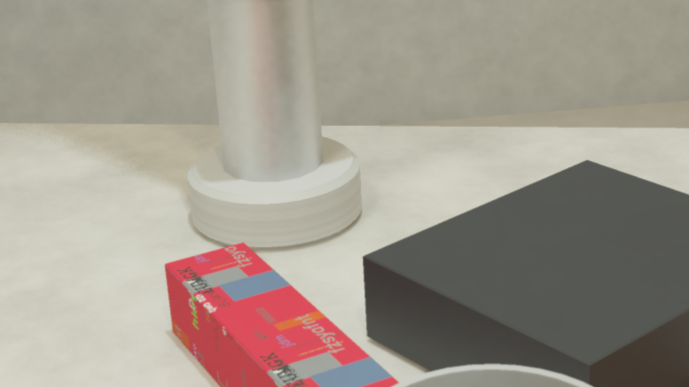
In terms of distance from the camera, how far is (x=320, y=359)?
0.59m

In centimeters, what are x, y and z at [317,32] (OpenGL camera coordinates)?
(-5.8, 34.0, -288.1)

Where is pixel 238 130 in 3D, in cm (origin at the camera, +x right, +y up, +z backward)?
(-6.1, 3.6, -78.3)

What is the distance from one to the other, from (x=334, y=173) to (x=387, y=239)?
0.05 meters

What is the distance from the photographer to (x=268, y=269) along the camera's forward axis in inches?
26.59

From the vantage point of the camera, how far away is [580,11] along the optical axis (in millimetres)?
2908

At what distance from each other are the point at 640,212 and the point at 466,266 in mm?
105

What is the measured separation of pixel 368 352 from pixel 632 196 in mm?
162

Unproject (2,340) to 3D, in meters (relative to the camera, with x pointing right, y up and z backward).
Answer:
(-0.177, -0.076, -0.708)

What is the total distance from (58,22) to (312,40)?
2.15 meters

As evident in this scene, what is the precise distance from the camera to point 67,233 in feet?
2.70

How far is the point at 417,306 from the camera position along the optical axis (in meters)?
0.64

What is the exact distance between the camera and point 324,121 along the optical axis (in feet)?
9.72

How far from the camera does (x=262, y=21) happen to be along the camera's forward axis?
0.75 meters

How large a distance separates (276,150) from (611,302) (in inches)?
9.65

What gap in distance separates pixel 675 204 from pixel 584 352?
0.517 feet

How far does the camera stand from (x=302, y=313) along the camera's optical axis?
0.63m

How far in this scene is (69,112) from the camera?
291.0 centimetres
